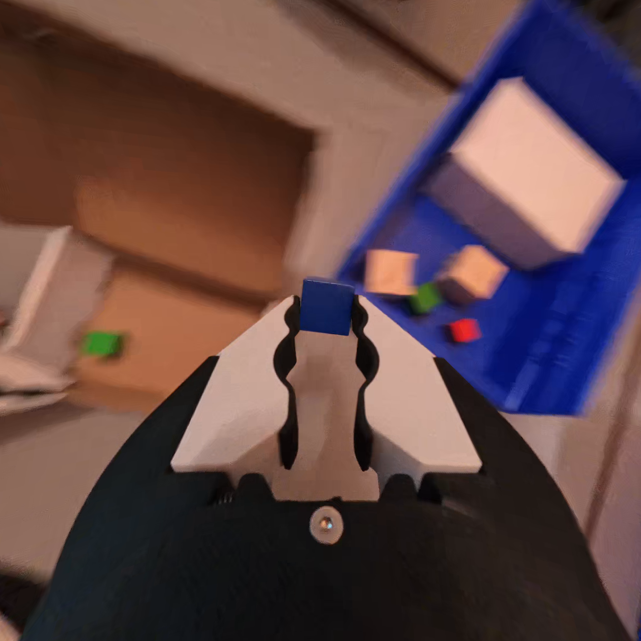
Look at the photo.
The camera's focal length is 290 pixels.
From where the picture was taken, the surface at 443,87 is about 13.2 inches away.
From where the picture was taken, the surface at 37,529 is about 9.0 inches away.
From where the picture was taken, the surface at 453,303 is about 12.2 inches away.
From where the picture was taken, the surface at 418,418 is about 2.8 inches away.
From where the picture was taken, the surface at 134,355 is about 10.0 inches away.
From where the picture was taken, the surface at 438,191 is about 12.0 inches away.
